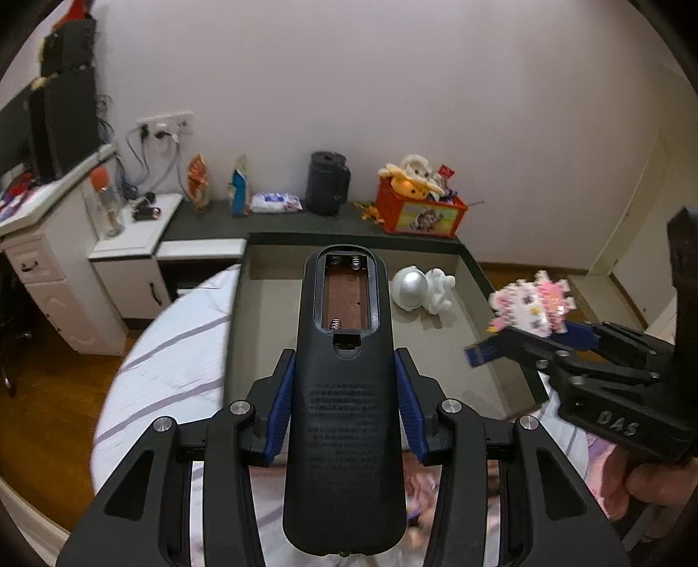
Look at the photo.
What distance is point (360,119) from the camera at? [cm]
88.3 centimetres
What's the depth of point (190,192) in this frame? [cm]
84.6 centimetres
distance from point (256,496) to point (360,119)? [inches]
42.9 inches
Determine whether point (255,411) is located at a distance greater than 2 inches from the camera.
yes
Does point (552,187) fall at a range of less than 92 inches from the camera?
yes
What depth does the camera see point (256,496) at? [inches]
6.0 inches
